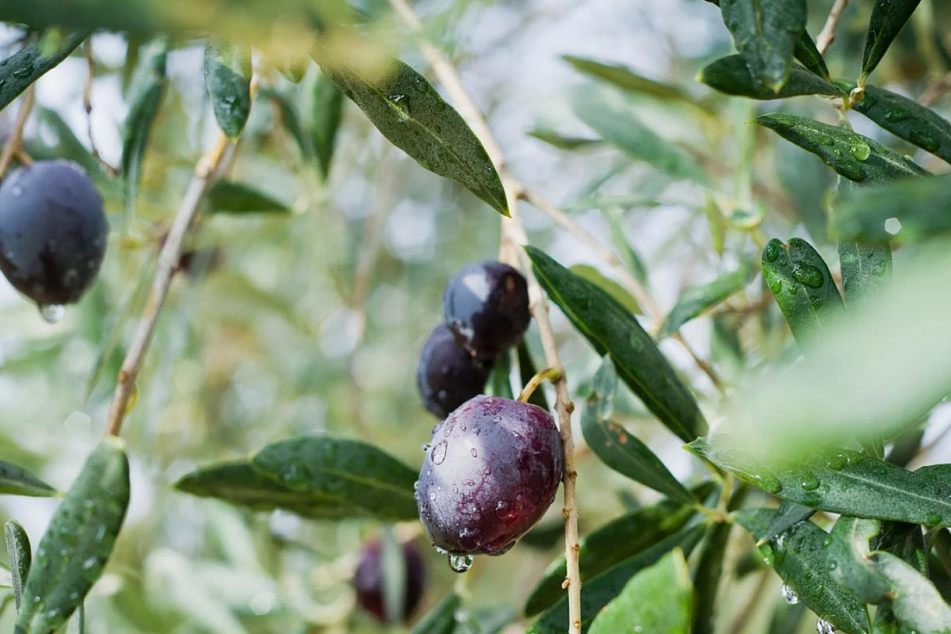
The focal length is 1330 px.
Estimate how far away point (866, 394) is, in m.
0.141
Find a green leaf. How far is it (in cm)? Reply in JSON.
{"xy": [622, 345], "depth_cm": 20.7}
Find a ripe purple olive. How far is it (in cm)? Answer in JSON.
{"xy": [489, 475], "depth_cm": 17.6}
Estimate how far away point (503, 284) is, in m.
0.213
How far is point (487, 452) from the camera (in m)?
0.177
